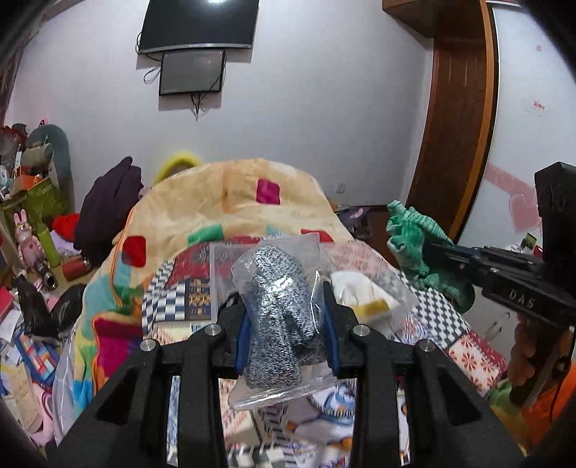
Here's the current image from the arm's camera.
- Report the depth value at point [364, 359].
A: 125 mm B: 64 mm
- B
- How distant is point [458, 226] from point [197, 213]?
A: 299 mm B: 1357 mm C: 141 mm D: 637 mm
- B
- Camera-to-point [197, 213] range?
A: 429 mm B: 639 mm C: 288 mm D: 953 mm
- B
